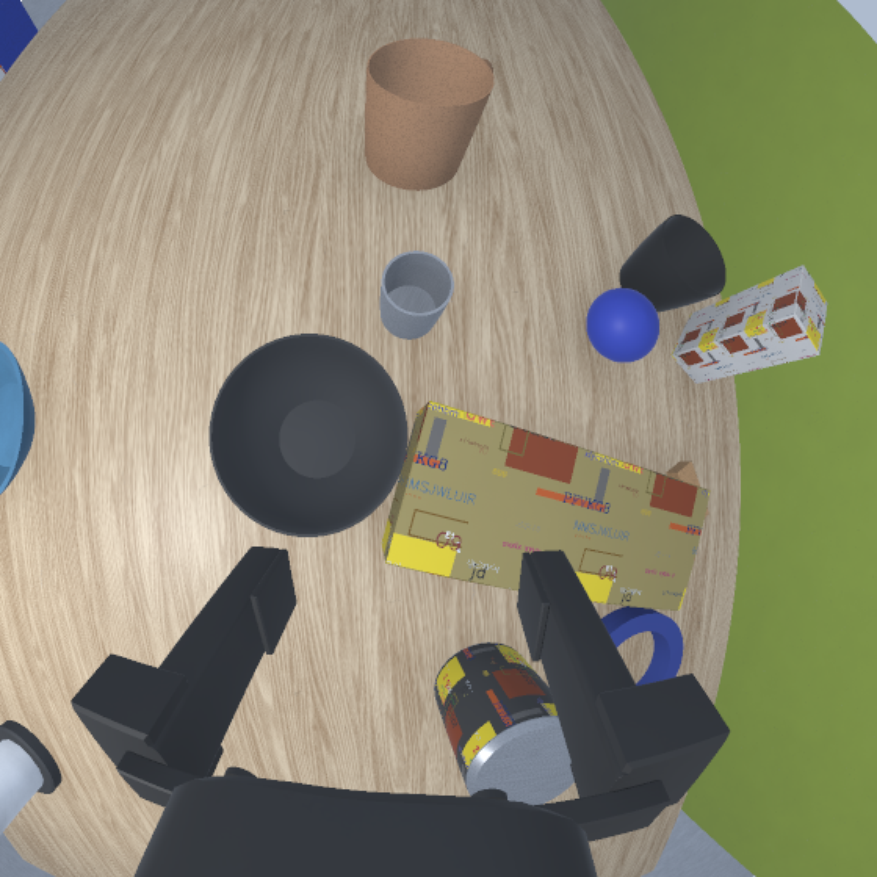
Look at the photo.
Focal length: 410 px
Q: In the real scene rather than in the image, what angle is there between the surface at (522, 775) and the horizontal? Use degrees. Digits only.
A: 0
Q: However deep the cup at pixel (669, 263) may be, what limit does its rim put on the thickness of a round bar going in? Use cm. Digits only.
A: 6.7
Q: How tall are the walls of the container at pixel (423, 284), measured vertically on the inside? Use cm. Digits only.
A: 4.6
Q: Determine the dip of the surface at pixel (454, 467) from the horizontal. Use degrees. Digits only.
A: 0
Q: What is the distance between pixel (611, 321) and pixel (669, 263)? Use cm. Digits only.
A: 6.5
